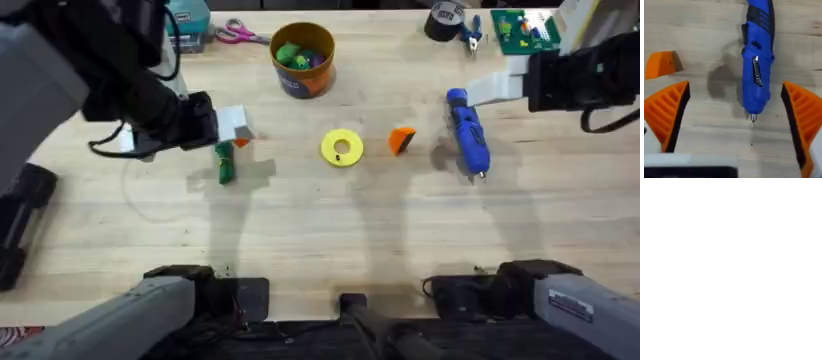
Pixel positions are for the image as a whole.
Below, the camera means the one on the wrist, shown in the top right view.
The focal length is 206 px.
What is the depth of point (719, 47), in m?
0.371
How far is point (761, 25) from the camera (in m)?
0.329
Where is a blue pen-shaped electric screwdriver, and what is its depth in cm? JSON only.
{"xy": [757, 54], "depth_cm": 32.9}
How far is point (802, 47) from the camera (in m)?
0.367
